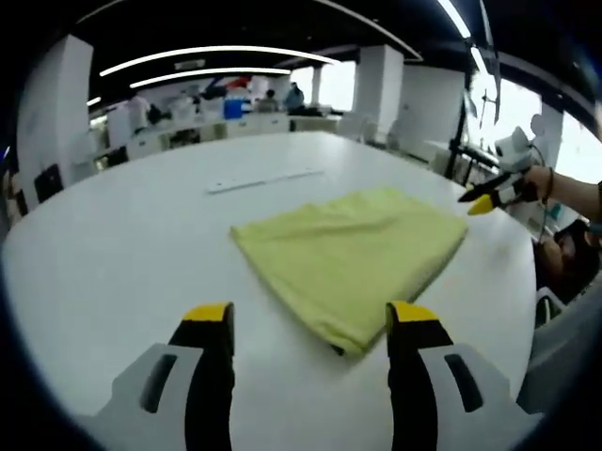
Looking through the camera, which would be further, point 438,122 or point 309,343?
point 438,122

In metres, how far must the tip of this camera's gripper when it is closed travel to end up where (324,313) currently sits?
0.055

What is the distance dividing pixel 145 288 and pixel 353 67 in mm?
5582

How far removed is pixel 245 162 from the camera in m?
0.531

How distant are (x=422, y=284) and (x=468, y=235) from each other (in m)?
0.207

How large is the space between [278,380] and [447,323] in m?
0.173

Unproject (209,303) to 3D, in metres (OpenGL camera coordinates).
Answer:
(-0.098, -0.079, -0.169)

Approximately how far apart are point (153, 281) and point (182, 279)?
43 millimetres

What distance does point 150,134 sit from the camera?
1420 millimetres

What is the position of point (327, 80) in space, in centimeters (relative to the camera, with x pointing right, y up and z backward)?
(53.0, 401.2, -455.7)

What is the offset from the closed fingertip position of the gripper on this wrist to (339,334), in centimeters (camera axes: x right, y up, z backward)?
(2.6, -3.6, -1.3)

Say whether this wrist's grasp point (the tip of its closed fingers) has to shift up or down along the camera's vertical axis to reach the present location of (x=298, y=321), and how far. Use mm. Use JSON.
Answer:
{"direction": "down", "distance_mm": 38}

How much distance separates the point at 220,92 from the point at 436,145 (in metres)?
5.471

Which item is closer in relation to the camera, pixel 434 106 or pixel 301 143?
pixel 301 143

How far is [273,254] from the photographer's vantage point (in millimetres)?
235

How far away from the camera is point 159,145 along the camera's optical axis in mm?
1531

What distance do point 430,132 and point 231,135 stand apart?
388.1 centimetres

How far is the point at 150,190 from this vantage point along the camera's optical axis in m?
0.372

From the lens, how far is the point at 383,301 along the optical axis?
0.183m

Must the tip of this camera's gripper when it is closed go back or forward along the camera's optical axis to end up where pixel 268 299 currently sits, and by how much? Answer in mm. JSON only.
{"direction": "forward", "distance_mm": 59}

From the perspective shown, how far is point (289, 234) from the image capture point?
26.8cm

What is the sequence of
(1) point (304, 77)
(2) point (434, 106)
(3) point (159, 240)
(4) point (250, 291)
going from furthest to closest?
(1) point (304, 77) > (2) point (434, 106) > (3) point (159, 240) > (4) point (250, 291)

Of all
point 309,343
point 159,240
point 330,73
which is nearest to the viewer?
point 309,343

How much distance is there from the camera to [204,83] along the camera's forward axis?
13.715 ft

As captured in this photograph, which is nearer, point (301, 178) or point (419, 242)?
point (419, 242)

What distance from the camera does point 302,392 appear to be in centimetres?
11.1

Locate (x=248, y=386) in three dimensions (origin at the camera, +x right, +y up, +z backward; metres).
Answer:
(-0.046, -0.125, -0.110)
